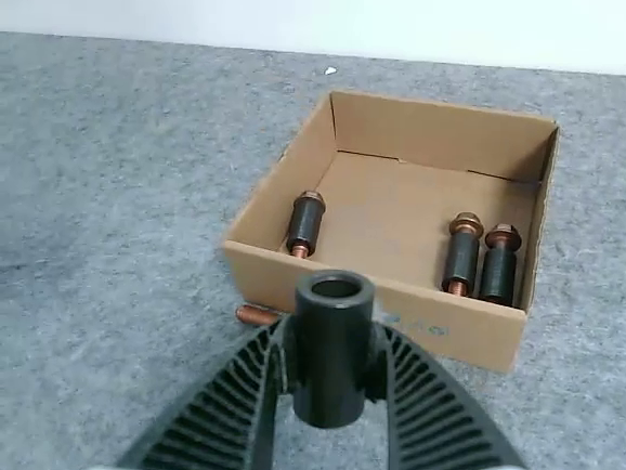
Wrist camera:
**Can you see whether the black sleeve near (333,342) or the box near (455,331) is farther from the camera?
(A) the black sleeve (B) the box**
B

**Longest visible extent of the black sleeve near (333,342)?
(A) 2.3 cm (B) 3.7 cm**
B

**Would you mind estimating how wide the black sleeve near (333,342) is?
(A) 0.2 cm (B) 2.1 cm (C) 0.5 cm (D) 1.0 cm**
B

